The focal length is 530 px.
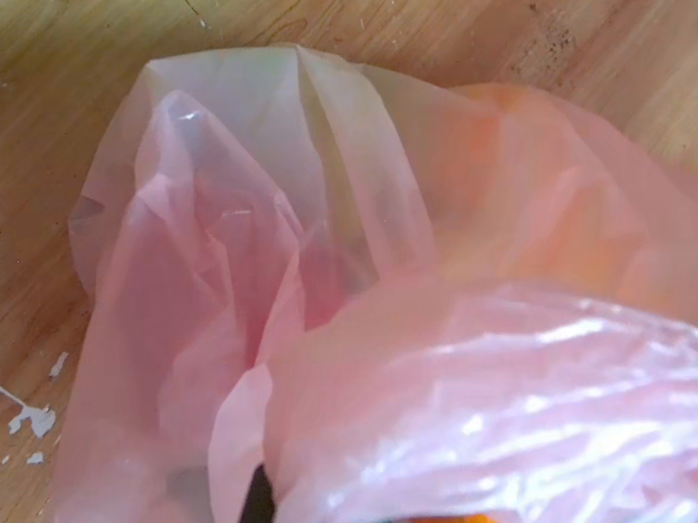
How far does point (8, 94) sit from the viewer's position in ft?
0.635

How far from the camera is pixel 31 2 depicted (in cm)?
19.5

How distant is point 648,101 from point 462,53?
0.408 feet

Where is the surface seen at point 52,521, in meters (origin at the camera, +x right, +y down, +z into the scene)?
(-0.104, 0.084, 0.182)

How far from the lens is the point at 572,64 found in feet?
1.000

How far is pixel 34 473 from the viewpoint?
0.204 meters

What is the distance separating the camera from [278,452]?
0.300 ft

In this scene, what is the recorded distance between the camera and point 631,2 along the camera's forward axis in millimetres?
323

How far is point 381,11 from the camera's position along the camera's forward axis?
0.848 feet

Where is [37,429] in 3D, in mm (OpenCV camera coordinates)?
(-124, 62, 203)

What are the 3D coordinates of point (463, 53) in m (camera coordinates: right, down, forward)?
(0.058, -0.103, 0.277)

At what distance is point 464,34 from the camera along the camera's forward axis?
0.911 ft

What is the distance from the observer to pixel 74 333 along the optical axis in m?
0.207
